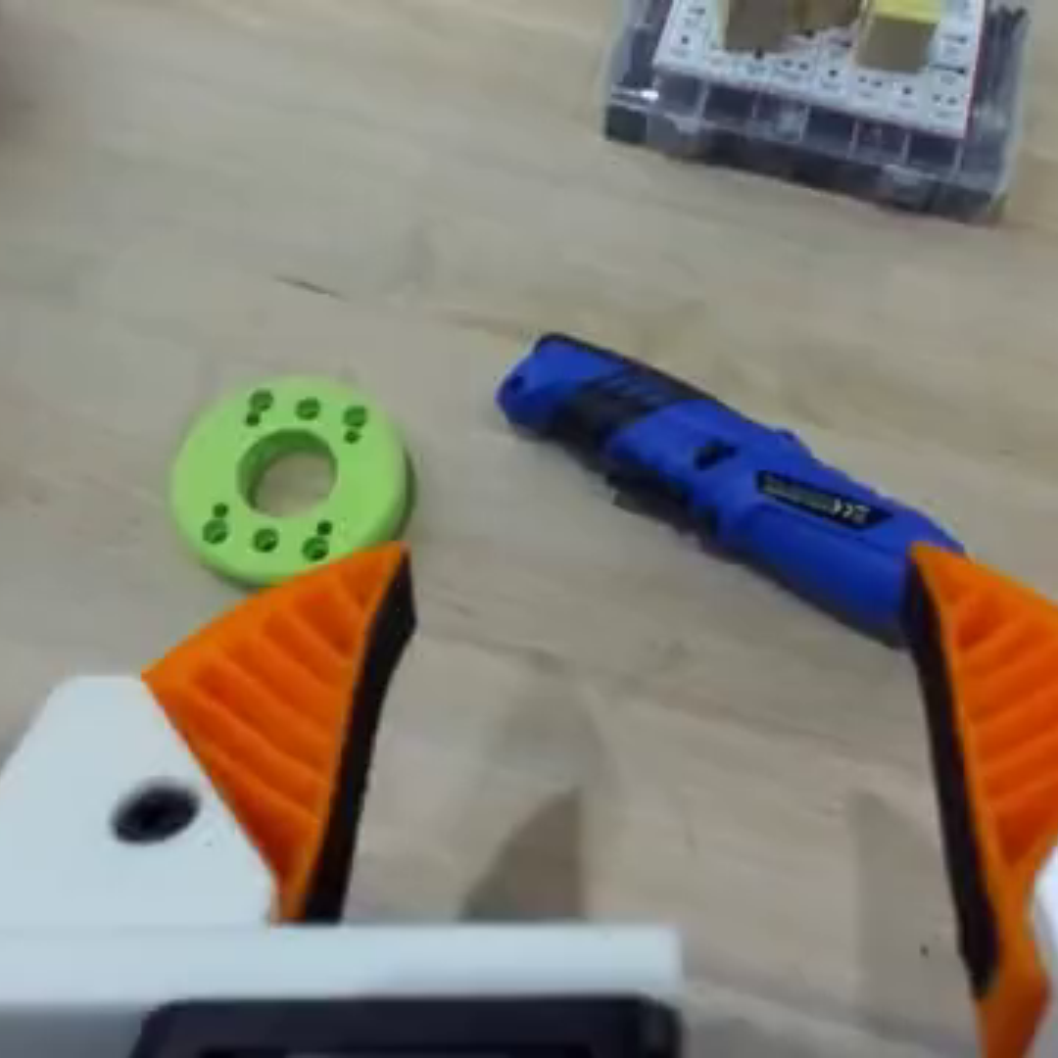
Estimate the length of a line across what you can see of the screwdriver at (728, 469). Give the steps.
True size ≈ 5.0 cm
Endpoints: (693, 531), (756, 422)
Size in the image = √((756 - 693)² + (531 - 422)²) = 126 px
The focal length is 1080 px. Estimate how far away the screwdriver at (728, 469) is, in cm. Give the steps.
Distance = focal length · true size / size in the image = 1080 · 5.0 / 126 = 42.9 cm
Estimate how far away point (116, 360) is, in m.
0.468
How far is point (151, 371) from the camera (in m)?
0.468
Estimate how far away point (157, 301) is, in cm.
47.5
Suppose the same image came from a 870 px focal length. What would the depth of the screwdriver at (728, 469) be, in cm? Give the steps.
Distance = focal length · true size / size in the image = 870 · 5.0 / 126 = 34.5 cm
